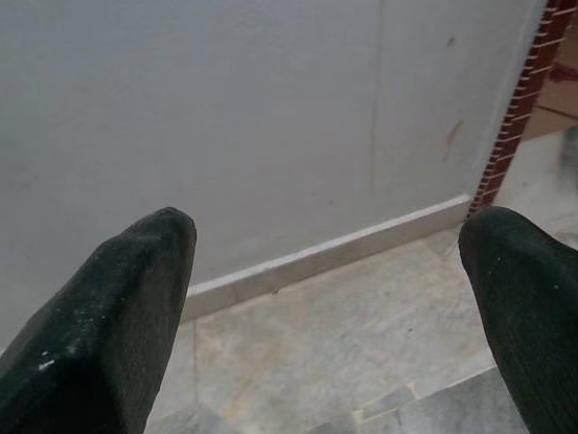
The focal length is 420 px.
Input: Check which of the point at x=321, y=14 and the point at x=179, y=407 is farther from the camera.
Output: The point at x=179, y=407
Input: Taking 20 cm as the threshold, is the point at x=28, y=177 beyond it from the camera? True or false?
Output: True
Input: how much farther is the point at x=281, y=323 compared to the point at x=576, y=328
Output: 82.7 cm
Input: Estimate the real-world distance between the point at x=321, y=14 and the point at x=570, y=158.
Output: 99.9 cm
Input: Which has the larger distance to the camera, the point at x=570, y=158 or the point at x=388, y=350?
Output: The point at x=570, y=158
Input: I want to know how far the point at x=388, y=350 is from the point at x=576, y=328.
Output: 82.9 cm
